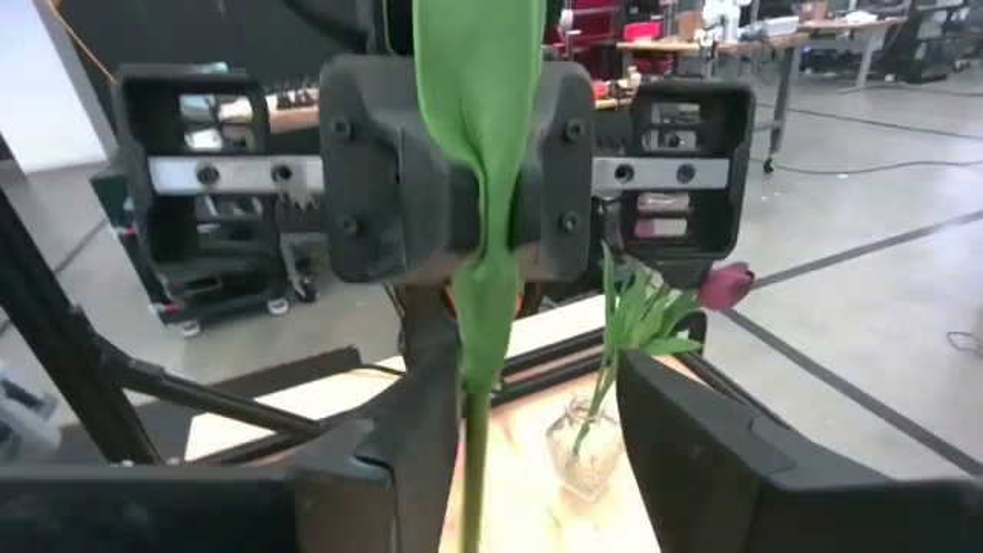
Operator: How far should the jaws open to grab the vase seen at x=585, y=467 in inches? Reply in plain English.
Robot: Close to 3.5 inches.
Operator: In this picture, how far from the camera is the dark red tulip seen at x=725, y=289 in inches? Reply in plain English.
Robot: I'd say 15.6 inches.
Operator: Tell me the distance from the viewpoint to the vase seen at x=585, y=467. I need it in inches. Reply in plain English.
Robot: That's 21.7 inches.
